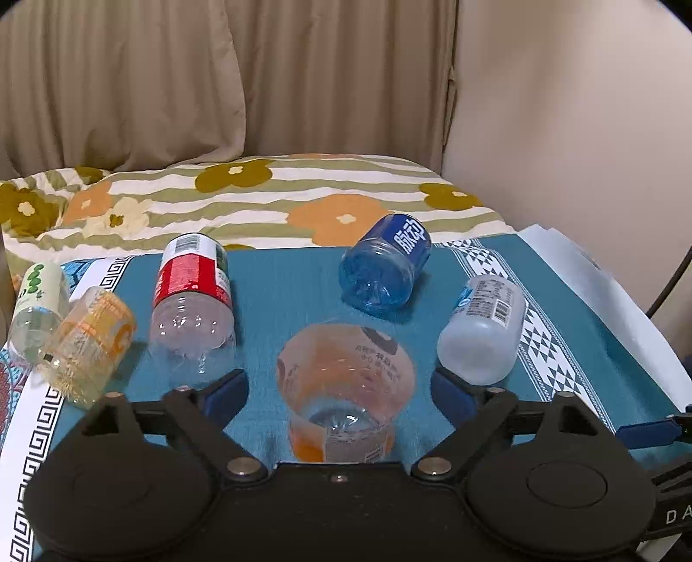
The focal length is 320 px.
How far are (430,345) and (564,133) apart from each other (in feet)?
2.582

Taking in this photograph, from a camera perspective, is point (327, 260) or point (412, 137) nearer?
point (327, 260)

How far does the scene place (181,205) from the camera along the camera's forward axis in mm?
802

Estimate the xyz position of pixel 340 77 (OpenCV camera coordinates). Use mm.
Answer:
(5, -869, 1045)

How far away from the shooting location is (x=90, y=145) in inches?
37.35

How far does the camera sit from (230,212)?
0.762 metres

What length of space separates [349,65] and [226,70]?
0.473m

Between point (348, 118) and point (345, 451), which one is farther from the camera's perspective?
point (348, 118)

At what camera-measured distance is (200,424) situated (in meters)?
0.075

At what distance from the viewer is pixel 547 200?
742 mm

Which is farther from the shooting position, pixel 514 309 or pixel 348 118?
pixel 348 118

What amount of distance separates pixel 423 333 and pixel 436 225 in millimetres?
547

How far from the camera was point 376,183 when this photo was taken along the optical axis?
0.924 metres

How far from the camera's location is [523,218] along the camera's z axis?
33.73 inches

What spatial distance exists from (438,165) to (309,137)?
556 mm

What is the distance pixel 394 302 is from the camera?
0.259 m

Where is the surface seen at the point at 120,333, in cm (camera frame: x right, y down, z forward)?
(-15.9, 2.4, 19.4)

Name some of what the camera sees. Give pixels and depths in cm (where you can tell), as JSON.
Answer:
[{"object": "flowered quilt", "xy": [260, 199], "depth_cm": 81.5}, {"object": "teal cloth", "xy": [281, 294], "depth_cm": 28.6}, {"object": "orange label", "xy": [346, 385]}]
